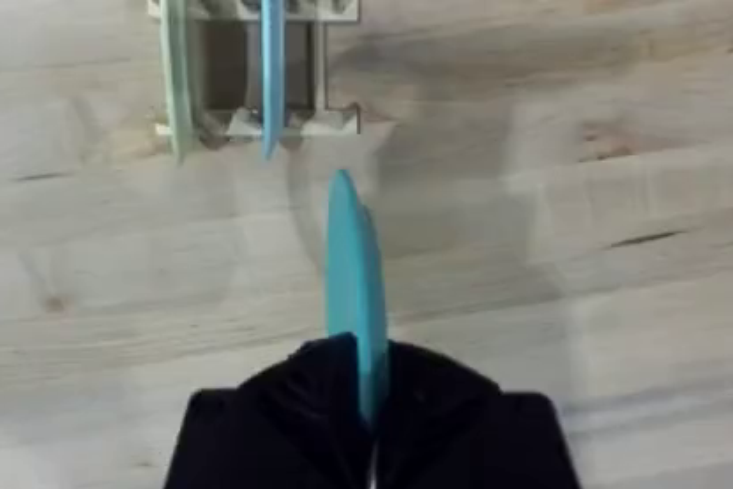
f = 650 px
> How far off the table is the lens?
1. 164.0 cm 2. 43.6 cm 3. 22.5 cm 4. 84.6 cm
2
